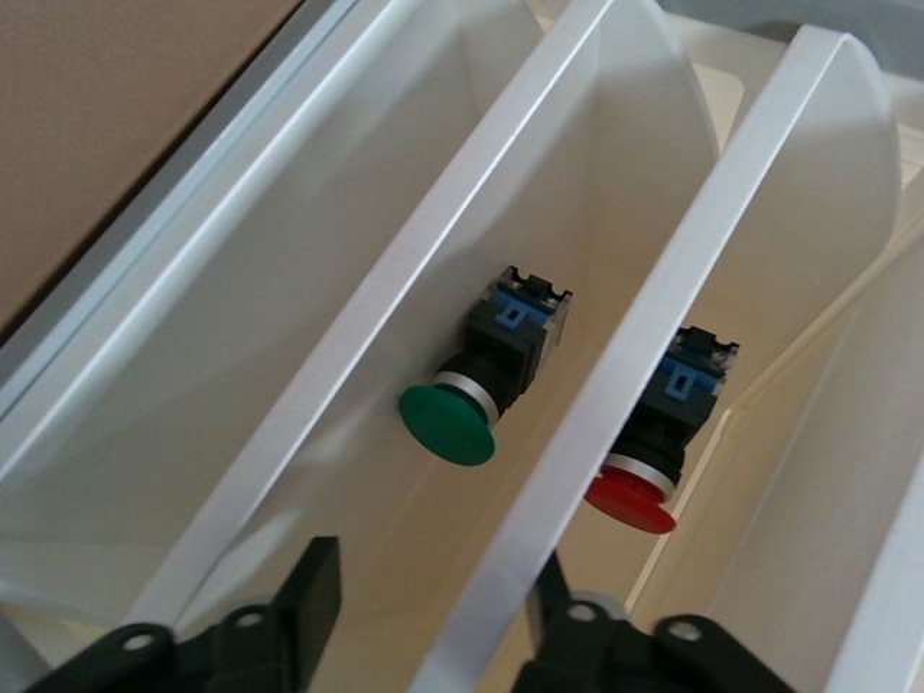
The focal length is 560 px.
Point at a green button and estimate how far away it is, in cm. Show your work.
Location: (451, 419)
Edge pixels: (413, 387), (485, 460)
Size in pixels = √((485 - 413)² + (460 - 387)²) = 103 px
Physical size ≈ 3.8 cm
Distance = focal length · physical size / size in pixels = 560 · 3.8 / 103 = 20.7 cm
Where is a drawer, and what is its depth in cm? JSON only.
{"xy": [780, 363], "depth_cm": 30.7}
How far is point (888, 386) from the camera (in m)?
0.164
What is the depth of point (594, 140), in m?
0.231
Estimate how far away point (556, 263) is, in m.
0.276
